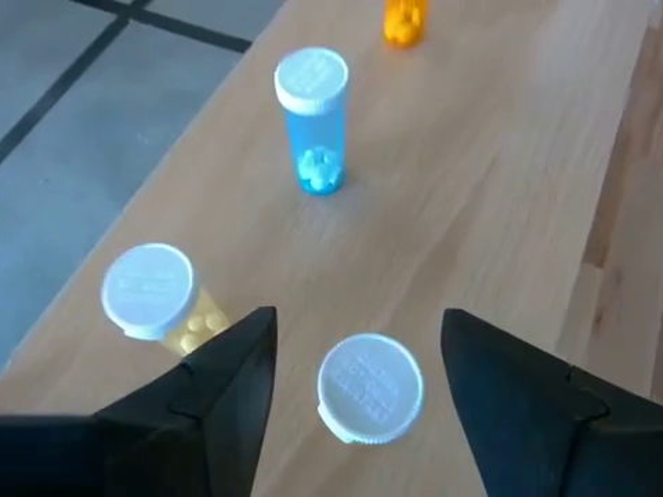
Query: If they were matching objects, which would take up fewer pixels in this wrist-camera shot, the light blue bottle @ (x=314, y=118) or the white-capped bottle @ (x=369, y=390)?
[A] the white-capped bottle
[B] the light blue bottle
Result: B
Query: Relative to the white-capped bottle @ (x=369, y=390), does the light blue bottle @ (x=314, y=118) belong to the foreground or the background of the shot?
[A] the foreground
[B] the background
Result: B
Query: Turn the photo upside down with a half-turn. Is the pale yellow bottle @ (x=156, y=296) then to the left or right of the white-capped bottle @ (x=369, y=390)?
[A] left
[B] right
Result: B
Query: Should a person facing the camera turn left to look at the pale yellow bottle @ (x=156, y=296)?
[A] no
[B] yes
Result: A
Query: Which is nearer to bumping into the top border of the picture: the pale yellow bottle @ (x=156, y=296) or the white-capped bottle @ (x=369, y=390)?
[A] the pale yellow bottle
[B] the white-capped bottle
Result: A
